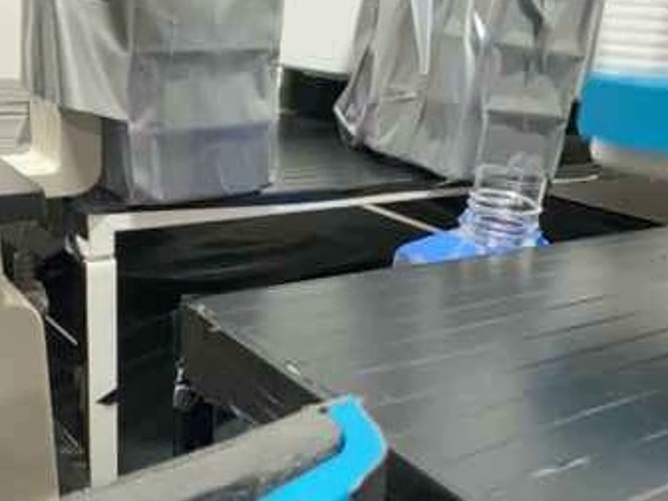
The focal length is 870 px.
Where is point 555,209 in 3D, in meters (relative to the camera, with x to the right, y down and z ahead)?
(0.203, -0.037, 0.835)

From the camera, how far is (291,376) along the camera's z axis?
25.5 centimetres

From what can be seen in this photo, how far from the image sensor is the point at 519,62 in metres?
0.51

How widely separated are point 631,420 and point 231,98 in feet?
0.83

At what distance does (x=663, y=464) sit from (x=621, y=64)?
387mm

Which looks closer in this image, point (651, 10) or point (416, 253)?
point (416, 253)

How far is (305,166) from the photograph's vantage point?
0.54 metres

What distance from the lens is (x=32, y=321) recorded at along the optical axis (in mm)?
377

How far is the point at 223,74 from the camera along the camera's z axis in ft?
1.38

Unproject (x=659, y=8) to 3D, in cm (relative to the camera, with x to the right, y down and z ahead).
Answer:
(19.0, -14.2, 55.1)

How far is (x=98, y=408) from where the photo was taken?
0.44 meters

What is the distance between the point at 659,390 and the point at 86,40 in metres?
0.27

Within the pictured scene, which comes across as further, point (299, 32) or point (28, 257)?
point (299, 32)

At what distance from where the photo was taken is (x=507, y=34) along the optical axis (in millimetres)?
502

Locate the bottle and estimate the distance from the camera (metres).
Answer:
[505, 203], 0.425 metres

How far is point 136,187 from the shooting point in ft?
1.34

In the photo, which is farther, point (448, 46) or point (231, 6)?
point (448, 46)

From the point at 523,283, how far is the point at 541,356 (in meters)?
0.08
